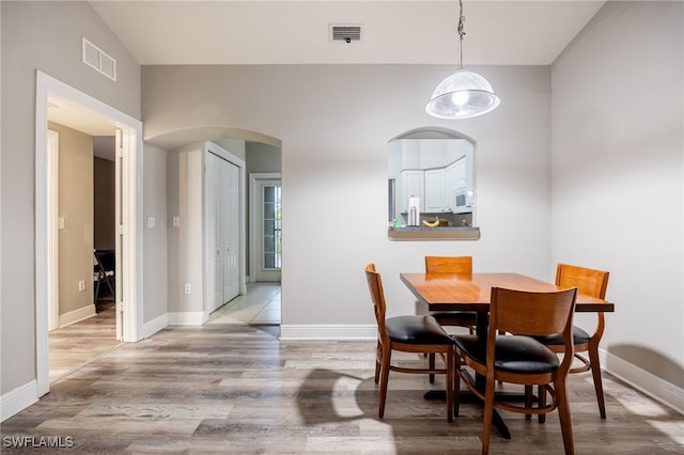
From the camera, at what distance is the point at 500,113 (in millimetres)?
3225

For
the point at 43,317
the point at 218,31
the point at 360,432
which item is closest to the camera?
the point at 360,432

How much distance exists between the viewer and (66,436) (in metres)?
1.73

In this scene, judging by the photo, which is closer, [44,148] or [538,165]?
[44,148]

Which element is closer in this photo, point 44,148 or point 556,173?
point 44,148

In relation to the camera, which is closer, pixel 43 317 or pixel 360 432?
pixel 360 432

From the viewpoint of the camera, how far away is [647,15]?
2.12 meters

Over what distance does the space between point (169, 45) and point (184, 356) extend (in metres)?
2.89

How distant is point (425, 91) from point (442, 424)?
9.50 feet

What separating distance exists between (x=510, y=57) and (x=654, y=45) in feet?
3.97

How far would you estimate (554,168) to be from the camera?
318 cm

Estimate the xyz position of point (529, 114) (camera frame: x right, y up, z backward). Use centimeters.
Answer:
(191, 115, -322)

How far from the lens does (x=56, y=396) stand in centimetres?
212

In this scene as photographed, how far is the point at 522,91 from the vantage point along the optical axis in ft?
10.6

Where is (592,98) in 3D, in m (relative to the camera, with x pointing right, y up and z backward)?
(2.08, 1.07, -2.63)

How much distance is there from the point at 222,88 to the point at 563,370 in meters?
3.55

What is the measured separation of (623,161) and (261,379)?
3132mm

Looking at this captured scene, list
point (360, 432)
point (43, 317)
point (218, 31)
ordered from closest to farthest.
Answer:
1. point (360, 432)
2. point (43, 317)
3. point (218, 31)

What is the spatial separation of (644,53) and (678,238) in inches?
49.7

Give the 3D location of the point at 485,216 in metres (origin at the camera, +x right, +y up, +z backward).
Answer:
(1.47, 0.11, -3.24)

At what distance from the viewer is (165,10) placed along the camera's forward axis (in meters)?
2.64

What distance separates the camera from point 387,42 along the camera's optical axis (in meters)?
2.95

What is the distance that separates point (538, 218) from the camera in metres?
3.23
